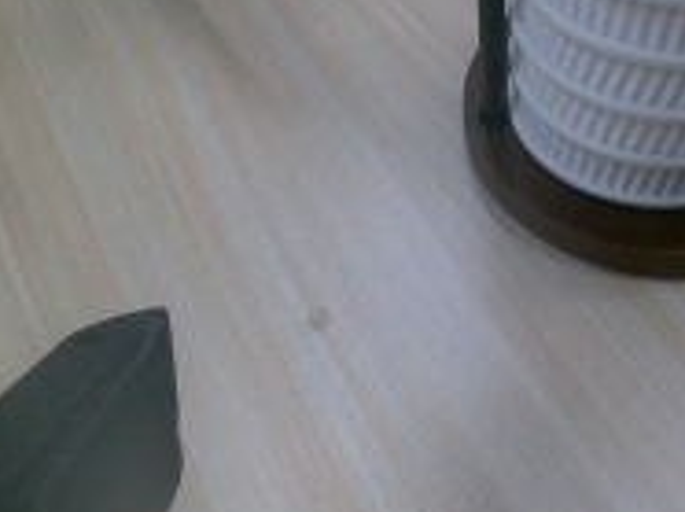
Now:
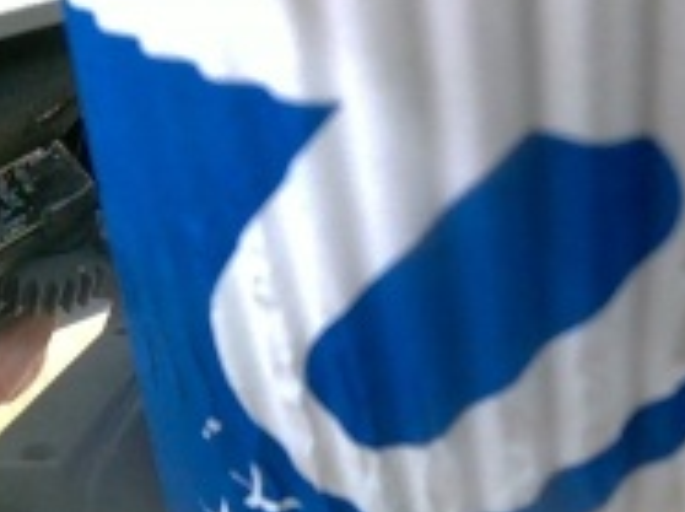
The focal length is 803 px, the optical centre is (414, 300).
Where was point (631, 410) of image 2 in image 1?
out of view
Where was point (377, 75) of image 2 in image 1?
out of view
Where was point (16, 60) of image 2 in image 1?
out of view
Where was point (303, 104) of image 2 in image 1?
out of view
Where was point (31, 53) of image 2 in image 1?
out of view
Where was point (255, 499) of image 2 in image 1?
out of view
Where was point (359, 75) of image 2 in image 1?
out of view
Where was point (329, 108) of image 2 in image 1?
out of view
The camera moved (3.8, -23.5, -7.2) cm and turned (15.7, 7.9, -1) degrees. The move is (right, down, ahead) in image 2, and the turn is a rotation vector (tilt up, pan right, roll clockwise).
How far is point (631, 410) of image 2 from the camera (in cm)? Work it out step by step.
Same point in image 1: out of view, so can't triangulate
Depth ≈ 4.9 cm
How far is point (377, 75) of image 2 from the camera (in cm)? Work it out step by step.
Same point in image 1: out of view, so can't triangulate
Depth ≈ 4.0 cm
